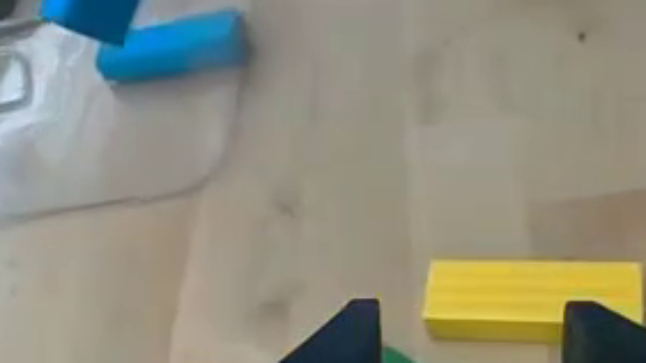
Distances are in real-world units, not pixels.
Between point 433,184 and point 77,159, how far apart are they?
0.182m

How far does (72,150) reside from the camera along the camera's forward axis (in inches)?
15.12

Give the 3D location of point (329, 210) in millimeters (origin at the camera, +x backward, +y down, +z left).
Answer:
(-310, 12, -4)

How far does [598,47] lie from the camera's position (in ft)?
1.065

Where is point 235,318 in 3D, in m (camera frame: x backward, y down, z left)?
(-0.288, 0.052, 0.033)

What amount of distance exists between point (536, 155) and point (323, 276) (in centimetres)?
9.9

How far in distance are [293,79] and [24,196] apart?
14.0 cm

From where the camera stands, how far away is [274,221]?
314 millimetres

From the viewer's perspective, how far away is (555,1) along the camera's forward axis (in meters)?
0.353

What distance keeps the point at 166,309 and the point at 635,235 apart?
182 millimetres

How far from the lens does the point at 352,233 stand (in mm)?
298

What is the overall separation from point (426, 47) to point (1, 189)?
21.7 centimetres

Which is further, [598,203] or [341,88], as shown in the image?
[341,88]

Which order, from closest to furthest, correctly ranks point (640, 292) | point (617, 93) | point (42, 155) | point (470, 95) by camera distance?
point (640, 292) → point (617, 93) → point (470, 95) → point (42, 155)

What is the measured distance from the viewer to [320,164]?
0.328 metres

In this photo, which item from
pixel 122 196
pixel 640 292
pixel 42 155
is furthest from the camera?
pixel 42 155

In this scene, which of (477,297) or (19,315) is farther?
(19,315)

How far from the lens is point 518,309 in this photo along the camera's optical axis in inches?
9.42

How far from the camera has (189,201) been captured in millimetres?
337

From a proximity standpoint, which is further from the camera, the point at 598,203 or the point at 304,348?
the point at 598,203

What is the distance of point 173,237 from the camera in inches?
12.79

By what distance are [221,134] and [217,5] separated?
0.344 ft

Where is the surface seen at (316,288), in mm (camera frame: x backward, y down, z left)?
(-286, 41, 2)
